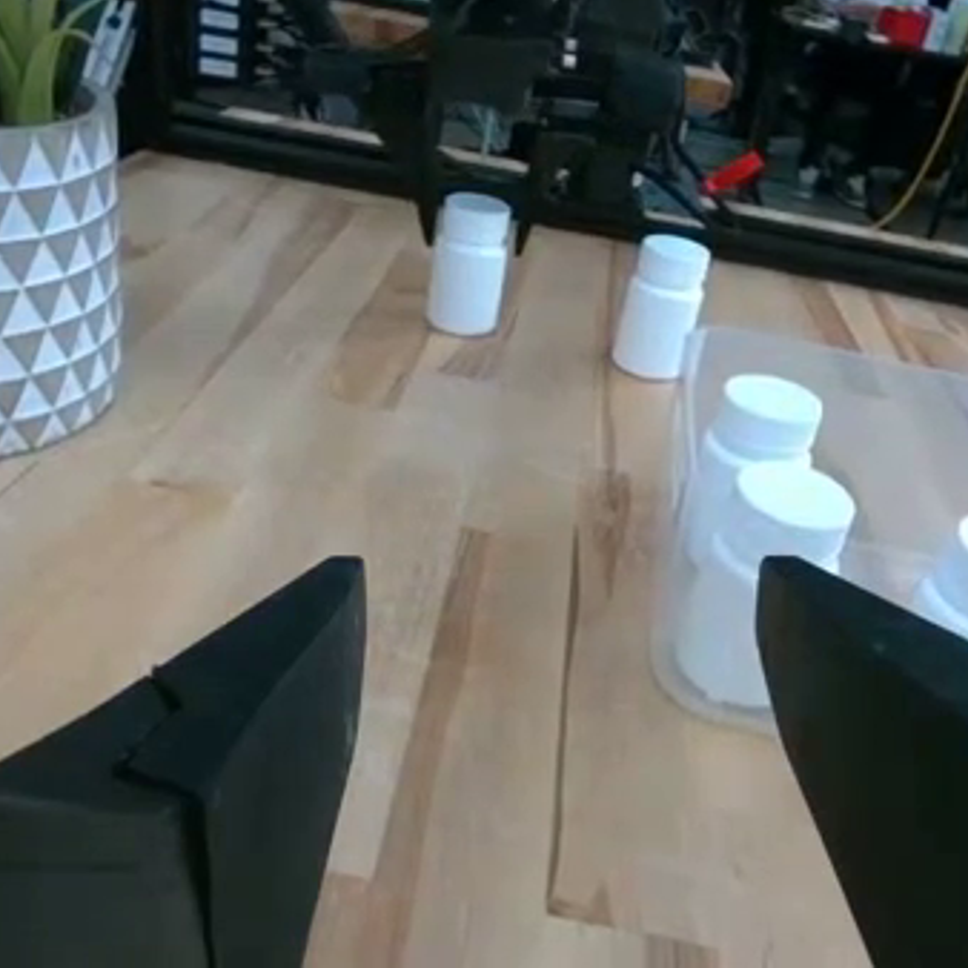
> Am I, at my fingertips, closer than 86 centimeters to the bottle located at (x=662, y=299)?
Yes.
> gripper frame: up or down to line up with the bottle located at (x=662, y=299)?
Down.
